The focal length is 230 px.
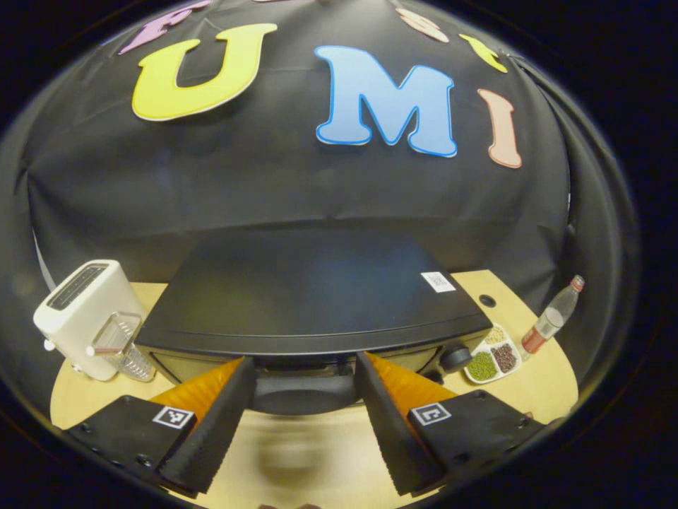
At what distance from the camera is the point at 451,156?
45.2 centimetres

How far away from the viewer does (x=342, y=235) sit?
33.8 centimetres

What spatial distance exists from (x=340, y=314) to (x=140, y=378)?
1.165 feet

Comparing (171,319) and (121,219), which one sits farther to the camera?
(121,219)

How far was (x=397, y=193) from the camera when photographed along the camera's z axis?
47.5 centimetres

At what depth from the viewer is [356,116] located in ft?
1.234

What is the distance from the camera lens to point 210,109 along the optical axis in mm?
294

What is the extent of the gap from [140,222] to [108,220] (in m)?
0.114

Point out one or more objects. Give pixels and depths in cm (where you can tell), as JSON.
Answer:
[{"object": "table", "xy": [525, 384]}, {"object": "small bottle", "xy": [550, 319]}, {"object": "door handle", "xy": [299, 392], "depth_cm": 12.4}, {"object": "white toaster", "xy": [84, 312]}, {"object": "black electric oven", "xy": [306, 290], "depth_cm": 21.3}, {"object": "clear glass", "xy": [119, 346]}]

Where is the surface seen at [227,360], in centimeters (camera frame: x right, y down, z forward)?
(-8.0, 9.1, 13.6)

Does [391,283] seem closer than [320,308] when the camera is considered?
No

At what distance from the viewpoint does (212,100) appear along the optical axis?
0.939 ft

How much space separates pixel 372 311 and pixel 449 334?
75mm

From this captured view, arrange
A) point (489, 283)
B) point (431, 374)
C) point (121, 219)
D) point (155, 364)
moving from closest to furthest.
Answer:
point (155, 364), point (431, 374), point (121, 219), point (489, 283)

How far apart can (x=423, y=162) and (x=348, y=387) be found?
1.610ft

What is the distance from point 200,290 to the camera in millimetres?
196

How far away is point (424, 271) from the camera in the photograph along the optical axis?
0.260 m

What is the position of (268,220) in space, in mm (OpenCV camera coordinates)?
(-144, -82, 449)
